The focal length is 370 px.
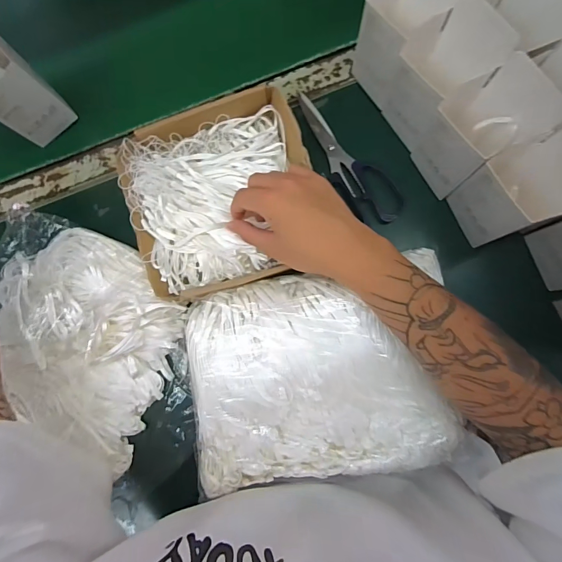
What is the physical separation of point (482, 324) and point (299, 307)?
0.157m

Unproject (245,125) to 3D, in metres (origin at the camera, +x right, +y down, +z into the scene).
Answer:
(-0.042, -0.185, 0.421)

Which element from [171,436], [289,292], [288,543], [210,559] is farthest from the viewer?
[171,436]

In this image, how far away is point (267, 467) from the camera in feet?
1.185

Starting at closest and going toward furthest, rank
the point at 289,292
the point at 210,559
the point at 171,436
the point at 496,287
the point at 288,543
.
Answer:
the point at 210,559, the point at 288,543, the point at 289,292, the point at 171,436, the point at 496,287

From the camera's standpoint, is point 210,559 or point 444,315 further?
point 444,315

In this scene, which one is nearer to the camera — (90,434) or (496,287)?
(90,434)

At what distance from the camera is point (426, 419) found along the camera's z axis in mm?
368

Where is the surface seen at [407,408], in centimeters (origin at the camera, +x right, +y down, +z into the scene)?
(11.9, 12.0, 36.5)

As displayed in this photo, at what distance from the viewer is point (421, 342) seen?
32.7cm

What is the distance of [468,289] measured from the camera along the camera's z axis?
19.26 inches

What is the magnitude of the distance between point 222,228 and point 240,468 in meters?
0.241

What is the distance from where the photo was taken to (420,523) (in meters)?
0.322

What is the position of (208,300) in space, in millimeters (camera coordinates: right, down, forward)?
(-74, 18, 367)

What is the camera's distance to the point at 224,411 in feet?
1.185

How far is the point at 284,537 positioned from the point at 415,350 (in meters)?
0.186

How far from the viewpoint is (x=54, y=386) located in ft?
1.262

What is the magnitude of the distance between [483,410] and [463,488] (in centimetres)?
8.6

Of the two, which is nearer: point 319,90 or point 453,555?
point 453,555

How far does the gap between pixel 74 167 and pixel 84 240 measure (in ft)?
0.357

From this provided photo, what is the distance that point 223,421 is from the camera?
1.185 feet

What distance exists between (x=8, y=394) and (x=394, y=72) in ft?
1.695

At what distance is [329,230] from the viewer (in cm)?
32.1
